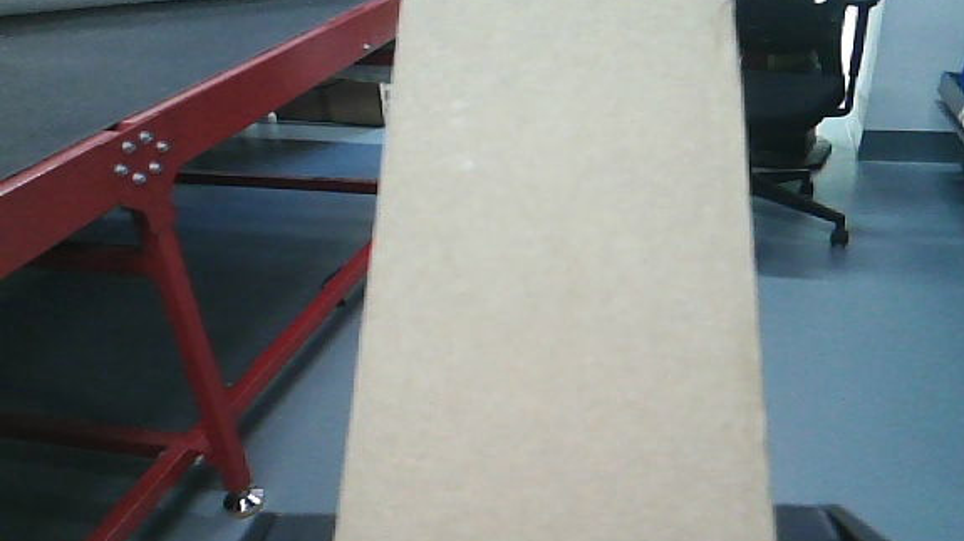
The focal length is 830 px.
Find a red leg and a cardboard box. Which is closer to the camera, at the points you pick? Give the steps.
Red leg: pixel (186, 334), depth ≈ 142.5 cm
Cardboard box: pixel (554, 384), depth ≈ 8.8 cm
Comparison: 8.8 < 142.5
Answer: cardboard box
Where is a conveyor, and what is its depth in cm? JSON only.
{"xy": [118, 81], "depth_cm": 146.4}
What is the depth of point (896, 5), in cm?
266.4
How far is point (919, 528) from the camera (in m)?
1.52
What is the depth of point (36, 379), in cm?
208.4
